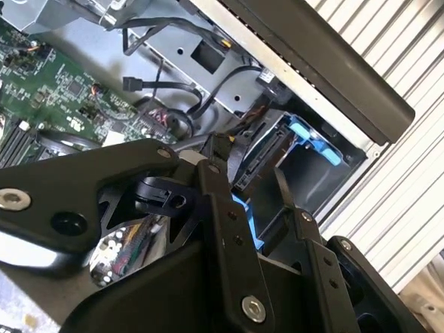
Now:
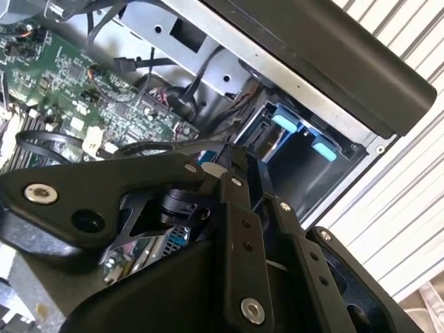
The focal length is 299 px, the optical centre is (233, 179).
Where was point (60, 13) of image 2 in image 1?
[113, 23]
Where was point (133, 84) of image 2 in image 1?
[132, 104]
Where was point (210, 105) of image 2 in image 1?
[205, 128]
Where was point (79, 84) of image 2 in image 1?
[77, 100]
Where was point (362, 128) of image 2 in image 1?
[363, 136]
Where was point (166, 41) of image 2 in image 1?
[185, 63]
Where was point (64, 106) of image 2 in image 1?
[57, 121]
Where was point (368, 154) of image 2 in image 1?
[367, 158]
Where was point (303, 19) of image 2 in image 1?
[322, 47]
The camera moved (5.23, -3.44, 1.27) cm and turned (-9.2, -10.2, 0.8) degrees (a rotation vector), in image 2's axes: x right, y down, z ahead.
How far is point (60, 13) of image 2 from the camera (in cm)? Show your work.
Match in image 1: (113, 23)
Lens distortion: small
Corrected for the turn = (113, 23) rotated by (9.2, 10.2, -0.8) degrees = (160, -31)
Parallax in x = 160 - 60 = 100 px
Pixels from centre = 160 - 233 = -73 px
Depth = (focal length * move right - pixels from centre * move ahead) / parallax = (299 * 5.23 - (-73) * 1.27) / 100 = (1563.77 - (-92.71)) / 100 = 1656.48 / 100 = 16.6 cm
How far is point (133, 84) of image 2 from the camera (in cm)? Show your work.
Match in image 1: (132, 104)
Lens distortion: small
Corrected for the turn = (132, 104) rotated by (9.2, 10.2, -0.8) degrees = (183, 56)
Parallax in x = 183 - 133 = 50 px
Pixels from centre = 183 - 233 = -50 px
Depth = (focal length * move right - pixels from centre * move ahead) / parallax = (299 * 5.23 - (-50) * 1.27) / 50 = (1563.77 - (-63.5)) / 50 = 1627.27 / 50 = 32.5 cm
